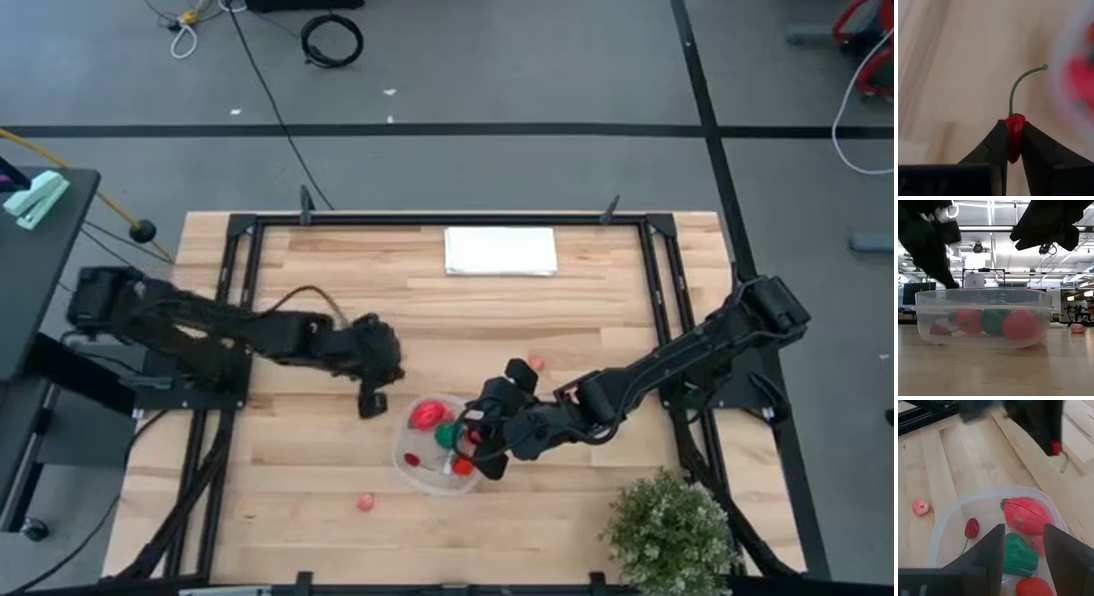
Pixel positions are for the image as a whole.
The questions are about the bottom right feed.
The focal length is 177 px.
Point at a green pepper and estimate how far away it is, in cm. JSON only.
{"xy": [1019, 555], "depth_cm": 19.7}
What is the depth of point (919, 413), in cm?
46.3
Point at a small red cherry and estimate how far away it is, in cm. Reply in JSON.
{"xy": [971, 528], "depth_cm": 25.2}
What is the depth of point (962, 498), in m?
0.310
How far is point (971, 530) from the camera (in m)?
0.252
